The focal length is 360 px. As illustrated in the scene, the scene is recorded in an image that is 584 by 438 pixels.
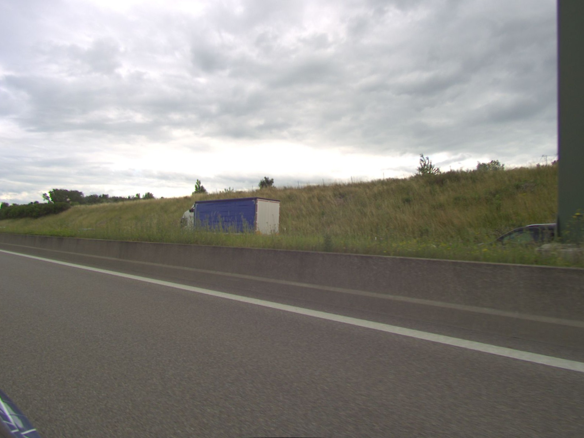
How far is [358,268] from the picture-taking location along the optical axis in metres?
6.24

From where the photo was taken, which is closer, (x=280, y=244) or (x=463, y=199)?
(x=280, y=244)

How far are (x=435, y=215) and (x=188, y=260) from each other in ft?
102

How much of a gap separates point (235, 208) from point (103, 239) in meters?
14.3

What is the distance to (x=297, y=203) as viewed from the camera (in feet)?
89.1

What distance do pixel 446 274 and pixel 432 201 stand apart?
117 feet

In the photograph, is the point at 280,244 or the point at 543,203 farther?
the point at 543,203

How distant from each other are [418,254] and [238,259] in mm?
3995

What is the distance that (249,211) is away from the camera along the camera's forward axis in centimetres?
2725

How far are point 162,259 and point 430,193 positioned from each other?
35610 millimetres

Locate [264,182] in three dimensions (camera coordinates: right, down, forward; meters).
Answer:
(-5.67, -7.35, 74.69)

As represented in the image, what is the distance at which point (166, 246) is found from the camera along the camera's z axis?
10.5 meters

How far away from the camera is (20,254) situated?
741 inches

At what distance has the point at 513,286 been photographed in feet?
15.6

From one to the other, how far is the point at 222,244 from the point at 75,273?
5136 mm

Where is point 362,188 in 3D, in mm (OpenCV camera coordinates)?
(9301, -3938, 48136)

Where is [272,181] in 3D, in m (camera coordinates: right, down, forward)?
(-3.92, -7.58, 74.71)

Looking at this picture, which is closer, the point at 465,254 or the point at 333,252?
the point at 465,254

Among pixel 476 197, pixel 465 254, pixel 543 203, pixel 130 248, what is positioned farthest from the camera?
pixel 476 197

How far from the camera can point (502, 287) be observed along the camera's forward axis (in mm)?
4815

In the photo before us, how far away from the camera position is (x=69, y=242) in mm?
15703

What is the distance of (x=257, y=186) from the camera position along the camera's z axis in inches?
2975

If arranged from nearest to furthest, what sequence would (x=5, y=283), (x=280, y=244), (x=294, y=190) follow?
1. (x=280, y=244)
2. (x=5, y=283)
3. (x=294, y=190)
